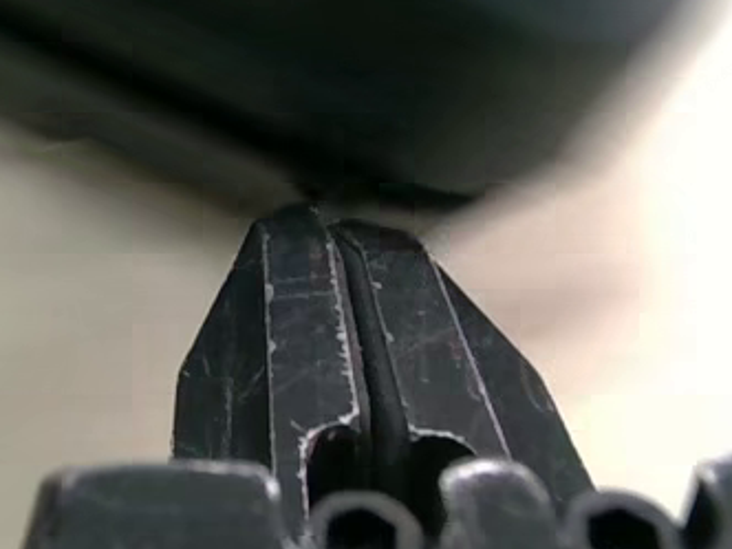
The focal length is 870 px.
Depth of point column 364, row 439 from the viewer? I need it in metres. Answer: 0.064 metres.
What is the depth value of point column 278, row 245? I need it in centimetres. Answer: 8.0 centimetres.
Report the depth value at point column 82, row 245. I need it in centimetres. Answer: 11.4 centimetres.
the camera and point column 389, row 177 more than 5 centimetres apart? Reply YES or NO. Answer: YES.
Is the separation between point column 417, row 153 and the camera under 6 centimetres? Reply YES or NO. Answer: NO.
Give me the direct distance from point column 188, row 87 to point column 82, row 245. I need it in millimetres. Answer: 36 millimetres.
